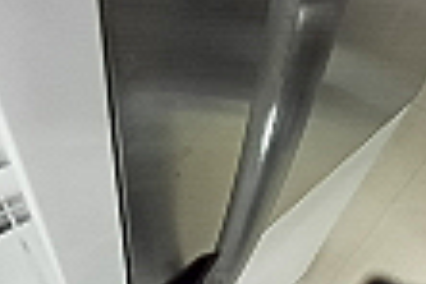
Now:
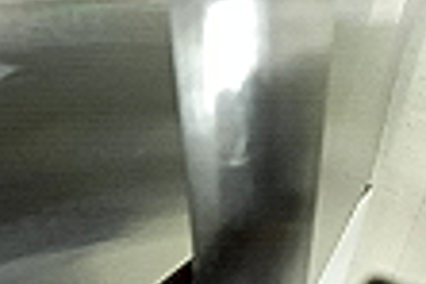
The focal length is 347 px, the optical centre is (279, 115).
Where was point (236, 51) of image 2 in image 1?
out of view
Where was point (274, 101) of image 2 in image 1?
moved
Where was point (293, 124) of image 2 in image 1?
moved
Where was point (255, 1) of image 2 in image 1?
out of view
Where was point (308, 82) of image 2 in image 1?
moved
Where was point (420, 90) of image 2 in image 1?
out of view
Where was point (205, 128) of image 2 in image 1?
moved
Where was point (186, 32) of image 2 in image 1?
moved
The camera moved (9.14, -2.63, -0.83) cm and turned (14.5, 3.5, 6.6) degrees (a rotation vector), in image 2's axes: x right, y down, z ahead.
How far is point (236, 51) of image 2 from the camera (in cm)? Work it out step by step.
Match in image 1: out of view, so can't triangulate
Depth ≈ 6.7 cm
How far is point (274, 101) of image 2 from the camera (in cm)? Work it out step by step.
Match in image 1: it moved, so can't triangulate
Depth ≈ 7.1 cm
